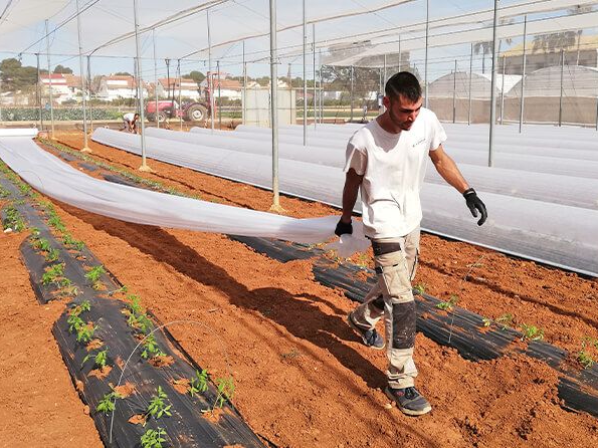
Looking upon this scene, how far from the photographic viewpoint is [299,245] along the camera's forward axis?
581 cm

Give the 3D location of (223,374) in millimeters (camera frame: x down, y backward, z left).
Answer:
(798, -3302, 400)

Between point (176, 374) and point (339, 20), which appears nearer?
point (176, 374)

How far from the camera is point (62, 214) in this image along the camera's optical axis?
799 centimetres

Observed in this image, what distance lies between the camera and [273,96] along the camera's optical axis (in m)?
8.10

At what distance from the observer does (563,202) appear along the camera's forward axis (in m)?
6.73

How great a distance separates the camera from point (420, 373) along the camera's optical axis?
132 inches

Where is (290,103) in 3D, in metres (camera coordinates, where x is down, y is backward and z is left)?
(-5.26, -27.17, 0.35)

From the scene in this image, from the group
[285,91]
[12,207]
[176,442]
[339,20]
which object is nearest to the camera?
[176,442]

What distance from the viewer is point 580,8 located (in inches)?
620

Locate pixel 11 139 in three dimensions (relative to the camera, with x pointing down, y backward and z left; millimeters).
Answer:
(-2662, -19657, 9003)

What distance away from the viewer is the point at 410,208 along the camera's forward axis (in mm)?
3075

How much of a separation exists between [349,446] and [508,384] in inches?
39.4

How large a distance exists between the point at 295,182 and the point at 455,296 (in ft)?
16.3

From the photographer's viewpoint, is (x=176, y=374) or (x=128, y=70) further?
(x=128, y=70)

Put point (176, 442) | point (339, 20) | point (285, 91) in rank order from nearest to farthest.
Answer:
1. point (176, 442)
2. point (339, 20)
3. point (285, 91)

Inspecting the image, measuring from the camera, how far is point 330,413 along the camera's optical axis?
9.60ft

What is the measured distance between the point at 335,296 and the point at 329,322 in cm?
51

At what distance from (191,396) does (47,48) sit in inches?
808

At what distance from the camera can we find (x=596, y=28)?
58.5ft

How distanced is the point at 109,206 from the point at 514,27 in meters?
18.1

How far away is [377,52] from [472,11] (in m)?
8.46

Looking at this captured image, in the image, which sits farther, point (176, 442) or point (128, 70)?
point (128, 70)
